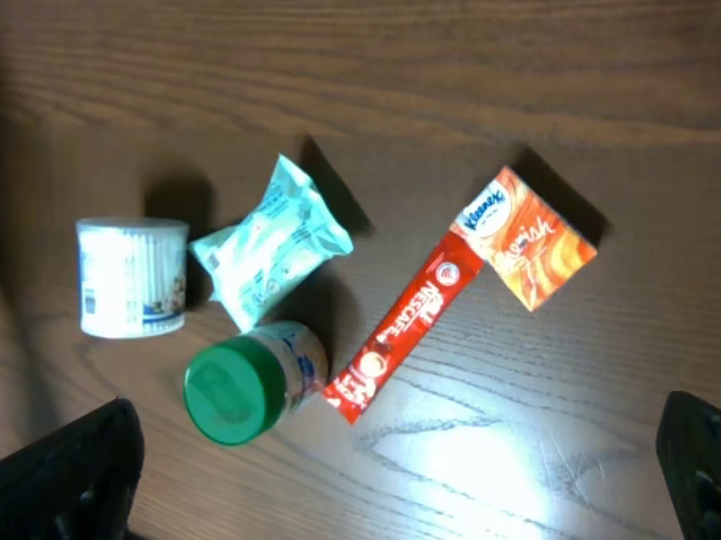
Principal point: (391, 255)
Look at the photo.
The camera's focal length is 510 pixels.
<question>Could you estimate the x, y, z coordinates of the green-lidded bottle relative to the camera? I'd like them in m, and the axes are x right, y down, z forward.</question>
<answer>(-0.083, 0.074, 0.310)</answer>
<question>Write the position of the pale green wipes pouch relative to the camera as x, y, z, in m, using the axes x right, y down, z forward.</question>
<answer>(-0.095, 0.001, 0.366)</answer>
